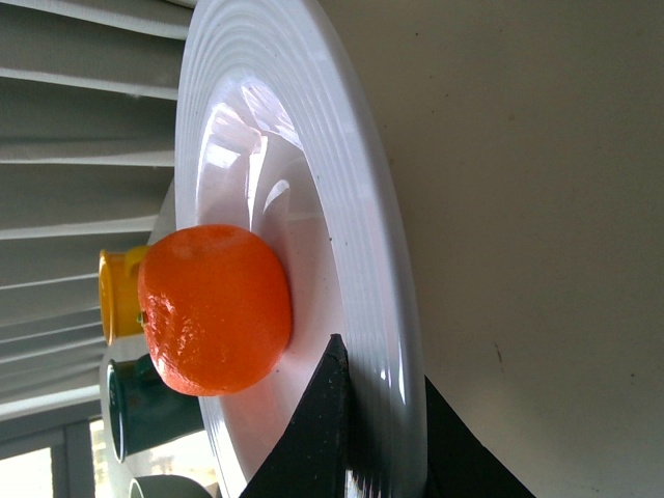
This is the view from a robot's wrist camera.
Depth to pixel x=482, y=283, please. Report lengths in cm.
11.1 cm.

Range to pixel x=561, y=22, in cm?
9.0 cm.

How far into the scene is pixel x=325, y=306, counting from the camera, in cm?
14.9 cm.

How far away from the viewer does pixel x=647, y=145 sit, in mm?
77 mm.

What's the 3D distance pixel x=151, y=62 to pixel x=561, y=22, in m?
0.256 m.

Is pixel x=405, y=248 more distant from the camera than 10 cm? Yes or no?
No.

